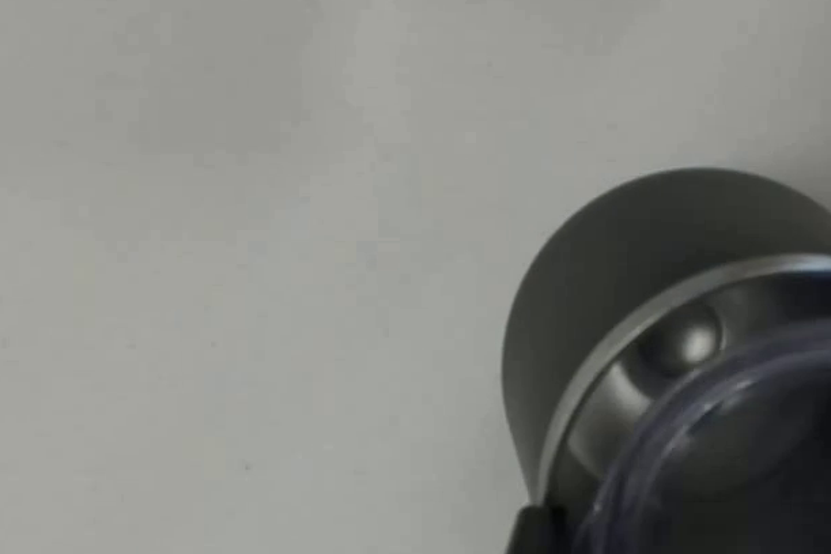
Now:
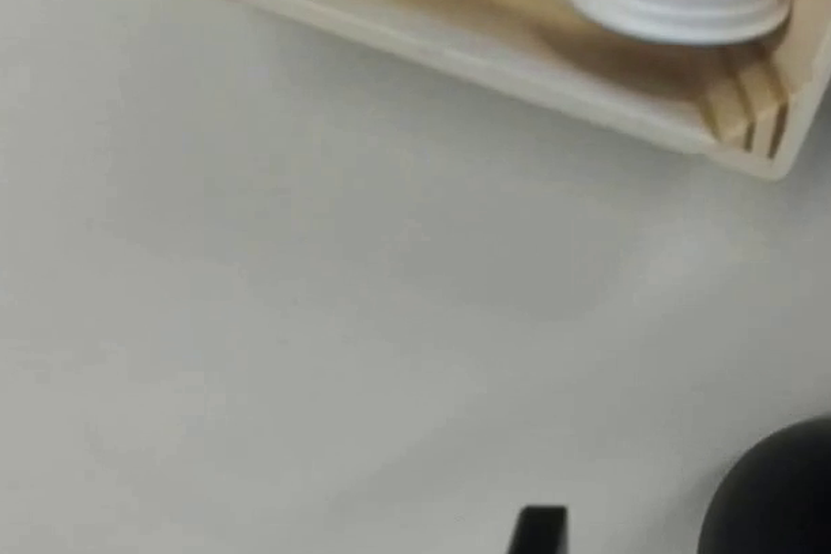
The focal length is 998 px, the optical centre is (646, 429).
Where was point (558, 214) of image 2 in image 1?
[226, 4]
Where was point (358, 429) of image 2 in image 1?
[97, 359]
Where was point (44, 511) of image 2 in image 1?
out of view
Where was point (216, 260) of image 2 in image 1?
out of view
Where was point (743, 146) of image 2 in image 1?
out of view
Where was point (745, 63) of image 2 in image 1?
out of view
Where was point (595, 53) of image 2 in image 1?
out of view
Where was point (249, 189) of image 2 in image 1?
out of view
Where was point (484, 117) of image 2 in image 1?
out of view
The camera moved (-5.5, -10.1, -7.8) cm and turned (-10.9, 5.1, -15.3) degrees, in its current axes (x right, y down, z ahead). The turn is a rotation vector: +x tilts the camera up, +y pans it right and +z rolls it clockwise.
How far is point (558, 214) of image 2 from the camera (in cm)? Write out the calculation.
Same point in image 1: (226, 4)
Lens distortion: small
With the camera's turn undone = (226, 4) rotated by (10.9, -5.1, 15.3) degrees = (237, -396)
Shift in y = -396 - 214 = -610 px
Pixels from centre = -396 - 429 = -825 px
Depth = (focal length * move down - pixels from centre * move ahead) / shift = (998 * (-10.1) - (-825) * (-7.8)) / (-610) = (-10079.8 - 6435) / (-610) = -16514.8 / (-610) = 27.1 cm
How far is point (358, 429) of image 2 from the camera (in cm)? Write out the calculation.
Same point in image 1: (97, 359)
Lens distortion: small
With the camera's turn undone = (97, 359) rotated by (10.9, -5.1, 15.3) degrees = (15, -17)
Shift in y = -17 - 429 = -446 px
Pixels from centre = -17 - 429 = -446 px
Depth = (focal length * move down - pixels from centre * move ahead) / shift = (998 * (-10.1) - (-446) * (-7.8)) / (-446) = (-10079.8 - 3478.8) / (-446) = -13558.6 / (-446) = 30.4 cm
